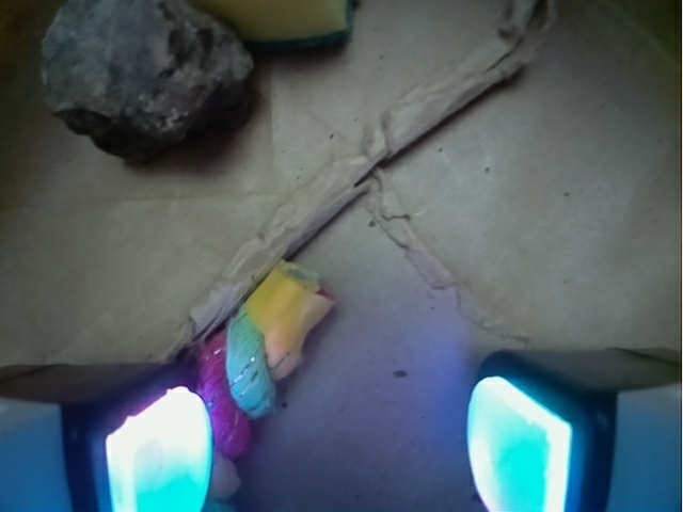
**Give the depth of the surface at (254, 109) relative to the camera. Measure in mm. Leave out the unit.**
76

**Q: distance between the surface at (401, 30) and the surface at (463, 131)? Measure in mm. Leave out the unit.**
25

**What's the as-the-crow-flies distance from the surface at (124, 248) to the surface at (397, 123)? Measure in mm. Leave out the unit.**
65

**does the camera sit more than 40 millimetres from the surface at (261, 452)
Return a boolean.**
True

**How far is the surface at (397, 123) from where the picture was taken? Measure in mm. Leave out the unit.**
69

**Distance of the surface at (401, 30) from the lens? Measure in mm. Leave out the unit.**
71

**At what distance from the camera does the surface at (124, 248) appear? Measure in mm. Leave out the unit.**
78

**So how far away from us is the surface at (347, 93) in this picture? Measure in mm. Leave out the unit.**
73

